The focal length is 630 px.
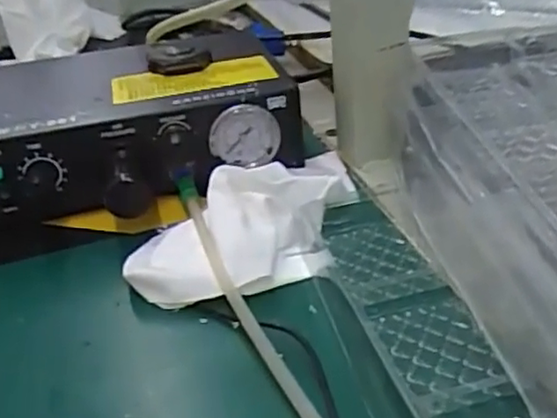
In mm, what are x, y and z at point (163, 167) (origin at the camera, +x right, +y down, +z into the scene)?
(-69, -25, 384)

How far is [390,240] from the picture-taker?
0.35 m

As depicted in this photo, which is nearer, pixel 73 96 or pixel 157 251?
pixel 157 251

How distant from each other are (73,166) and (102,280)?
0.263 feet

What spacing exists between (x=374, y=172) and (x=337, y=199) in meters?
0.05

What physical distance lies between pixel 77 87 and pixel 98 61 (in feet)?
0.13

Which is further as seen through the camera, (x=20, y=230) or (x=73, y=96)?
(x=73, y=96)

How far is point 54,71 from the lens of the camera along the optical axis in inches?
20.58

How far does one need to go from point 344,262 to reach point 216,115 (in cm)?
12.6

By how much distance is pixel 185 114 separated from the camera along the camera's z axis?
0.39 m

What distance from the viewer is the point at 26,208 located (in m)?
0.39

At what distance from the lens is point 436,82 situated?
1.180 ft

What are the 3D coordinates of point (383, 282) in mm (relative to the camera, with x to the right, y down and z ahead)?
(53, 37, 321)

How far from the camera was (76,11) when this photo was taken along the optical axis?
0.67 meters

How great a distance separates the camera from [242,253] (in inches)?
12.68

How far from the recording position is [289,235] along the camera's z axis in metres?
0.35

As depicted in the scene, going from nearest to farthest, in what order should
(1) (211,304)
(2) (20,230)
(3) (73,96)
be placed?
1. (1) (211,304)
2. (2) (20,230)
3. (3) (73,96)

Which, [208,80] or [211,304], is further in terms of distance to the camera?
[208,80]

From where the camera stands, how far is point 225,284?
1.037 feet

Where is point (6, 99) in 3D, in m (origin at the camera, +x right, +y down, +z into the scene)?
(-0.236, -0.096, 0.558)

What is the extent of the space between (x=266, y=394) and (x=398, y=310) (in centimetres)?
7.5

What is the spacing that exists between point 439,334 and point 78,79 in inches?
14.48

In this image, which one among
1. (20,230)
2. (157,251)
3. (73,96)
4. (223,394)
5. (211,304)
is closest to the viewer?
(223,394)
